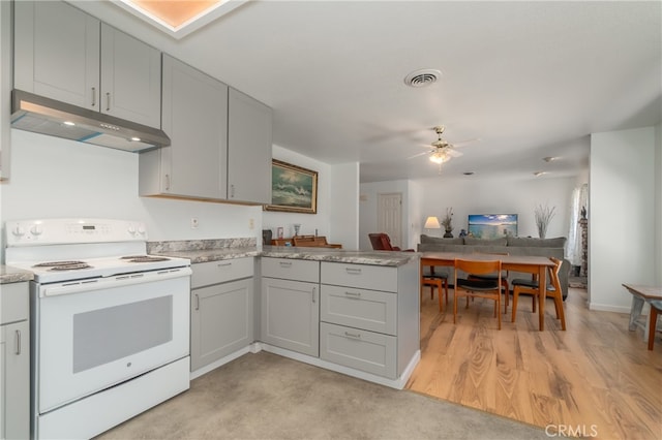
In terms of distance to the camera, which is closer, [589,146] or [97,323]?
[97,323]

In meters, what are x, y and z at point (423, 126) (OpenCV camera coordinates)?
(1.10, -1.11, 3.60)

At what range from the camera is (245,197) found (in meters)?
2.77

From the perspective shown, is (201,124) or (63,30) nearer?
(63,30)

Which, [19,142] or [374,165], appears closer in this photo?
[19,142]

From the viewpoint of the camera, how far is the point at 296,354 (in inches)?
99.5

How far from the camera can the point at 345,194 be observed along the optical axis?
5.62m

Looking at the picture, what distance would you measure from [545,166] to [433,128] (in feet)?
12.9

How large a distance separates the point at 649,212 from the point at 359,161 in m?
4.01

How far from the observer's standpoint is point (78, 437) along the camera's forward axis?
151 cm

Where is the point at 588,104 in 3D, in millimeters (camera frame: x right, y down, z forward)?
(2529, -1135, 2982)

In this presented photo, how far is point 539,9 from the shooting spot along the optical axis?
165 cm

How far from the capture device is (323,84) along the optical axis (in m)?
2.54

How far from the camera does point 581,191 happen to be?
702 centimetres

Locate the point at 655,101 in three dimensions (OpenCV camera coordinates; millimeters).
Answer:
(3182, -1162, 2975)

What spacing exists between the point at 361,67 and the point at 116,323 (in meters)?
2.29

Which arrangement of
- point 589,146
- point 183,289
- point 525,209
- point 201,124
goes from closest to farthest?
point 183,289, point 201,124, point 589,146, point 525,209

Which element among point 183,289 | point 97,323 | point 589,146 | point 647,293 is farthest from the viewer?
point 589,146

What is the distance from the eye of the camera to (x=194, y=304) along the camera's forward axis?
7.07 feet

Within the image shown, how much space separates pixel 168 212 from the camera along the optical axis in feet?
8.36

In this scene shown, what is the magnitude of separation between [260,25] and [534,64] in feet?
6.39

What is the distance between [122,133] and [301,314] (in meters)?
1.78

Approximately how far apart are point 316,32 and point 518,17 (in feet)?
3.80
